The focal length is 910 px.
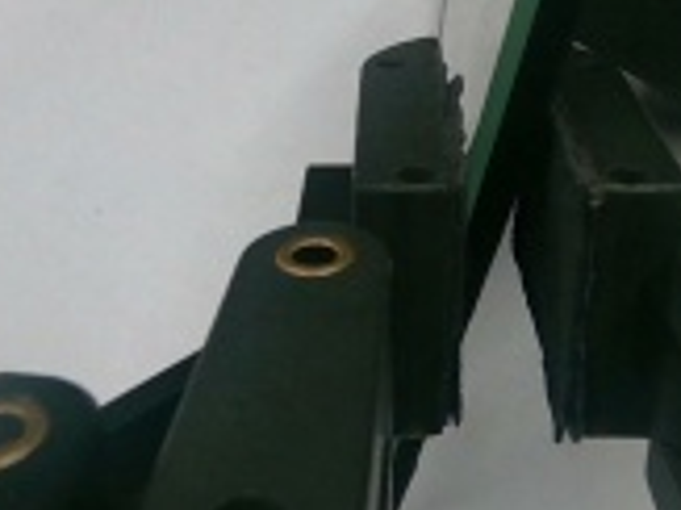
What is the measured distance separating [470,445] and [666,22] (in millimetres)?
105

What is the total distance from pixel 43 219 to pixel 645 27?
153 millimetres

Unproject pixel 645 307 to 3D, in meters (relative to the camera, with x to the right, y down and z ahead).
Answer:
(0.029, 0.005, 0.084)

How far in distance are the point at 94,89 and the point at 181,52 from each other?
26mm

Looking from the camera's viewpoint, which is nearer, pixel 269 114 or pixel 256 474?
pixel 256 474

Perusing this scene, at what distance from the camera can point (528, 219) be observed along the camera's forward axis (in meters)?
0.100

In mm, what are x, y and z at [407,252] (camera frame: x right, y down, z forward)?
(6, 0, 84)

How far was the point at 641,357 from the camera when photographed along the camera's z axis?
0.086 meters

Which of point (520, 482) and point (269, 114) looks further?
point (269, 114)

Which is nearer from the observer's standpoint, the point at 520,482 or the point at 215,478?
the point at 215,478

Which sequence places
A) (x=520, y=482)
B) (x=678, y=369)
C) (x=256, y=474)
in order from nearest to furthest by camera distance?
(x=256, y=474)
(x=678, y=369)
(x=520, y=482)

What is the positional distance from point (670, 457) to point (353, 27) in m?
0.192

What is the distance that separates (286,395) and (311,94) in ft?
0.608

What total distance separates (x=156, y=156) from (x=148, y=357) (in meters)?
0.059

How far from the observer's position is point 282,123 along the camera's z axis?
0.237 meters

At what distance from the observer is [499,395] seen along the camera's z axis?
0.602ft

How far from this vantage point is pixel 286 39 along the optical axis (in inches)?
10.09

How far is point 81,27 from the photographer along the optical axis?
27.6 centimetres

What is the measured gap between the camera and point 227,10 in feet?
0.881

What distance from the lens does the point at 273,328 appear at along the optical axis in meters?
0.070

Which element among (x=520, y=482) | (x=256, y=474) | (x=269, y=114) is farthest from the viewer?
(x=269, y=114)

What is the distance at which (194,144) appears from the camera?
0.239m

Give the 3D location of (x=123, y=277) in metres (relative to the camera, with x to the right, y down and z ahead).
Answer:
(-0.050, 0.005, 0.218)
